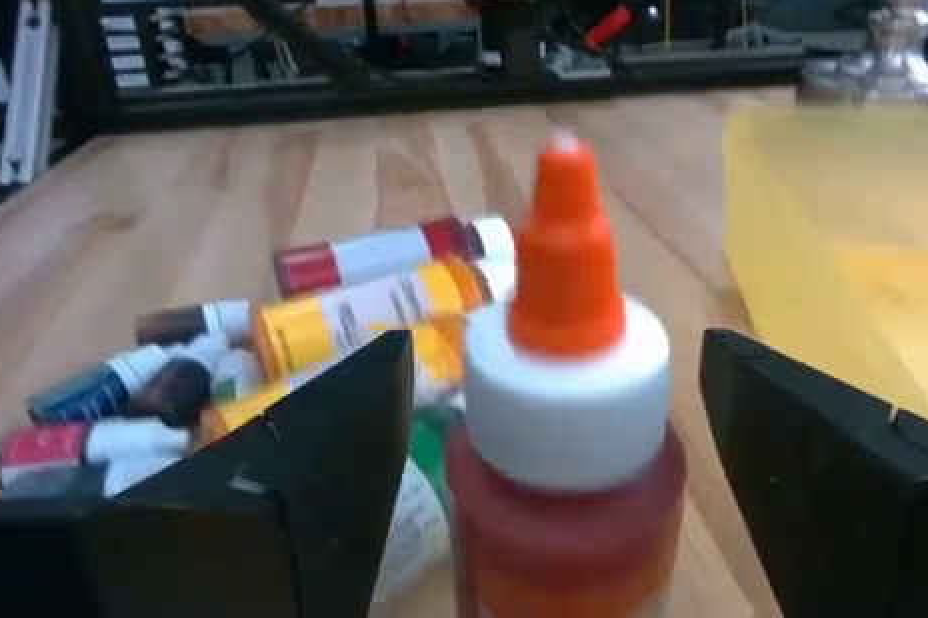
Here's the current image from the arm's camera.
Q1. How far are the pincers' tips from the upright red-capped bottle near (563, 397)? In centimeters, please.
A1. It's 2.9 cm.

